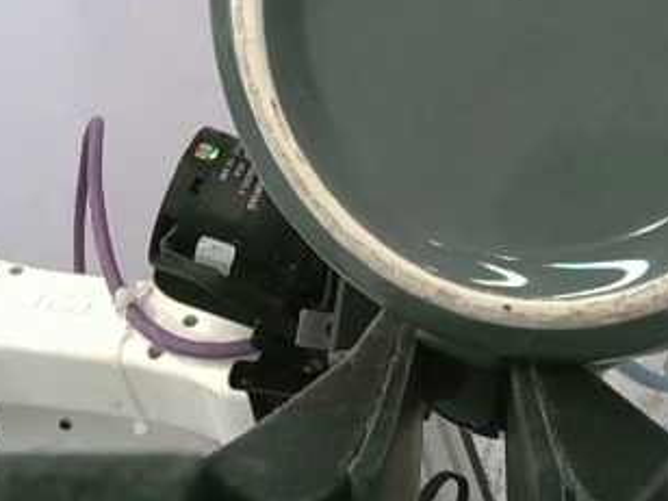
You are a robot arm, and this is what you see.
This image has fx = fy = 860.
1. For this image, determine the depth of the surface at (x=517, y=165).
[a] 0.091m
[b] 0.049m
[a] 0.091m
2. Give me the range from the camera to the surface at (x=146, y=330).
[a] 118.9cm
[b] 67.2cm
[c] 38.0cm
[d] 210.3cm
[c] 38.0cm
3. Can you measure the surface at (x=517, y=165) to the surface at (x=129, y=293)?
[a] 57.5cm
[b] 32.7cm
[b] 32.7cm
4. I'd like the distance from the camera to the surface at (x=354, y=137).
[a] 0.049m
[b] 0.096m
[b] 0.096m
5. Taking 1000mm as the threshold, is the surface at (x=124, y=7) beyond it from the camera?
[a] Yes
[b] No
[b] No
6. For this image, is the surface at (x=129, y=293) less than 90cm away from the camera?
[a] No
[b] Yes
[b] Yes
